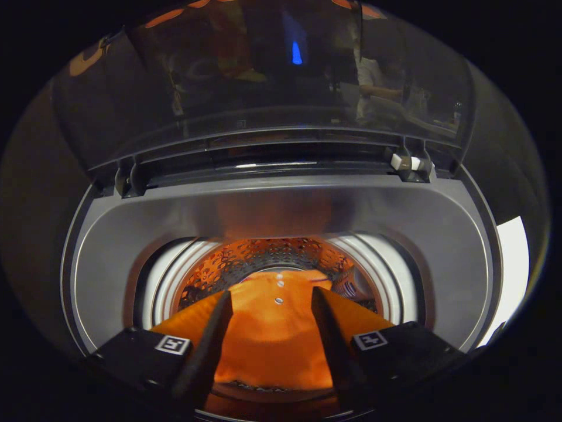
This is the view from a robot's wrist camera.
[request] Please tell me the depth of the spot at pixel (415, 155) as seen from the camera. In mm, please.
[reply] approx. 118 millimeters
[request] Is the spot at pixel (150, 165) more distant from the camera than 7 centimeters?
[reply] yes
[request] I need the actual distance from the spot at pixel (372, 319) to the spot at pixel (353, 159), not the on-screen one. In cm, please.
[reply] approx. 12.5 centimeters
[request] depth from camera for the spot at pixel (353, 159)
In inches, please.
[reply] approx. 5.2 inches
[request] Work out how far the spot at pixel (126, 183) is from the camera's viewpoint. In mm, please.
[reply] approx. 119 millimeters
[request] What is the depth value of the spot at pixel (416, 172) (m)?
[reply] approx. 0.121 meters
